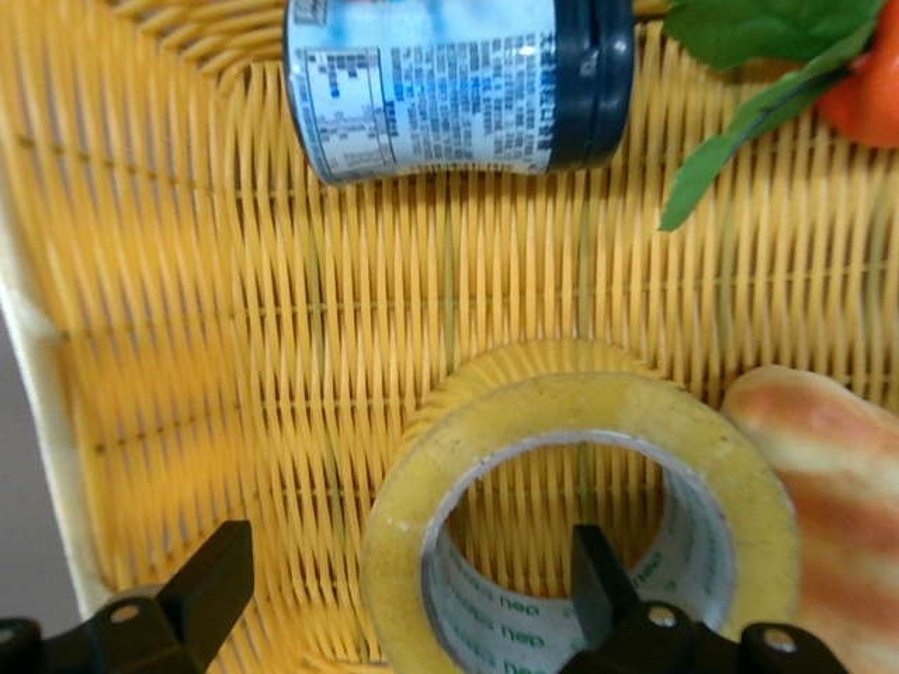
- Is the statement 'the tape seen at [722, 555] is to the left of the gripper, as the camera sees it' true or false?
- false
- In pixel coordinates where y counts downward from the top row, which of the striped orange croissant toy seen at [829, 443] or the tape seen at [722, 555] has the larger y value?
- the tape
